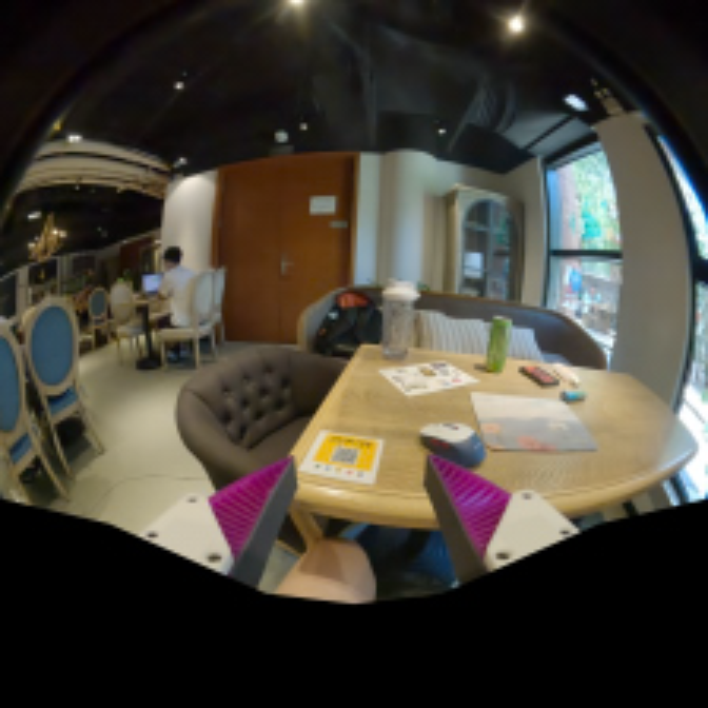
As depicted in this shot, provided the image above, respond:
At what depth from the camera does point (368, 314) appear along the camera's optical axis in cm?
169.3

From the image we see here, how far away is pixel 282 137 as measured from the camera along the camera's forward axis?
2633 mm

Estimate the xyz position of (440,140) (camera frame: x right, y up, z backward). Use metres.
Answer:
(0.996, 2.454, -2.350)

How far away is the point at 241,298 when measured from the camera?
11.272 feet

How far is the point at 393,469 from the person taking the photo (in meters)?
0.35

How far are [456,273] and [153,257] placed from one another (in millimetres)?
6363

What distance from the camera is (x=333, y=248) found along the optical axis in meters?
3.22

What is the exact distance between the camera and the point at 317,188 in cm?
301.2

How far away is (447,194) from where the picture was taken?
2.71 metres

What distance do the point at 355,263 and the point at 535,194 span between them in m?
2.33

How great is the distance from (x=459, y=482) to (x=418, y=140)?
3515 millimetres

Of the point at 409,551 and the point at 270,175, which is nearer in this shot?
the point at 409,551

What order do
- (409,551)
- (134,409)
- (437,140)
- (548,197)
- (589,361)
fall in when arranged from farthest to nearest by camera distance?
(437,140)
(548,197)
(134,409)
(589,361)
(409,551)

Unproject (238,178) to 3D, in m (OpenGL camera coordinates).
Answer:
(-1.584, 2.387, -2.967)

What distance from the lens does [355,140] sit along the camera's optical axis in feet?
8.57

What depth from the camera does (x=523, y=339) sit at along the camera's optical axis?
1.48 meters

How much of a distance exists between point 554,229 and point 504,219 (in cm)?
66.2

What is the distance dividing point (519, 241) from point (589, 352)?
188.4 centimetres

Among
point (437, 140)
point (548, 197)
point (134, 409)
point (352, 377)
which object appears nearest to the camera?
point (352, 377)

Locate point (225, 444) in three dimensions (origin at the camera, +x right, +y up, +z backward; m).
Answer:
(-0.270, -0.191, -0.515)

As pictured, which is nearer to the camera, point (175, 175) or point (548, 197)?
point (548, 197)

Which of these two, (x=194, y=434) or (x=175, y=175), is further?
(x=175, y=175)

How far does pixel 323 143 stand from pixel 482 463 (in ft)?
12.18
